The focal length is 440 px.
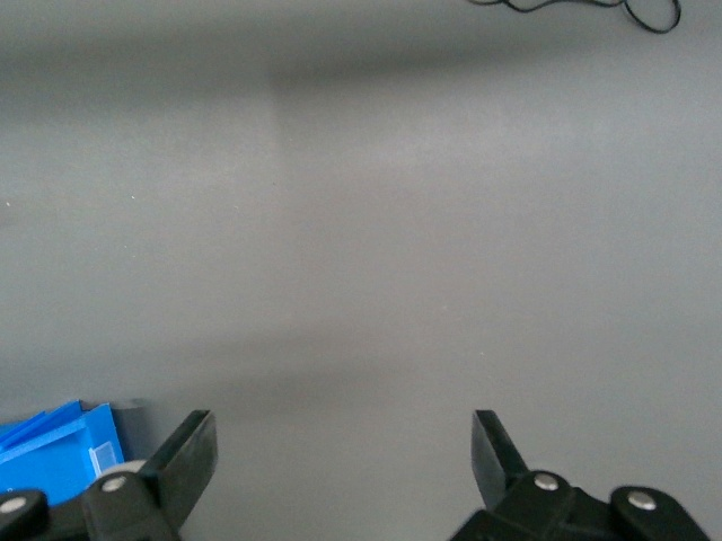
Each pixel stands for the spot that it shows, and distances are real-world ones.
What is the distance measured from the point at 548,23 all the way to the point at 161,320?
655 millimetres

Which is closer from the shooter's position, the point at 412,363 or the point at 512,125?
the point at 512,125

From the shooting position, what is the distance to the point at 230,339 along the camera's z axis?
62.6cm

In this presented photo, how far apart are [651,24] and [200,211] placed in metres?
0.632

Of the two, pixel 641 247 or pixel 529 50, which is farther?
pixel 641 247

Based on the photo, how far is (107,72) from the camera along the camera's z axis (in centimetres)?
56.8

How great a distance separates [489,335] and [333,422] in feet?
0.853

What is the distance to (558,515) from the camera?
0.092 m

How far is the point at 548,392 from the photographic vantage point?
0.630 meters

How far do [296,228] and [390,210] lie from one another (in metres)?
0.131

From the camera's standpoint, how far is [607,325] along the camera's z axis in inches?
24.06

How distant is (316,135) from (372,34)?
0.479 feet

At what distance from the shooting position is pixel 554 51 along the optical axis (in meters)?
0.554

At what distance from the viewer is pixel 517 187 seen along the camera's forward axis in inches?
22.94

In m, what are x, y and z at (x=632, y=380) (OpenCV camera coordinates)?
(0.387, 0.156, 0.624)

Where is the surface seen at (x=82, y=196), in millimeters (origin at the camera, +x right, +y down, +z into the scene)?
(-387, -104, 596)

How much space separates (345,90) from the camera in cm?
56.7

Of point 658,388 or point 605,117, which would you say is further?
point 658,388

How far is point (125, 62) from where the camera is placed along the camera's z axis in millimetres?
566

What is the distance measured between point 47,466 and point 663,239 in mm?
947

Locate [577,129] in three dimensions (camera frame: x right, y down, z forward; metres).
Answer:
(0.280, -0.188, 0.569)
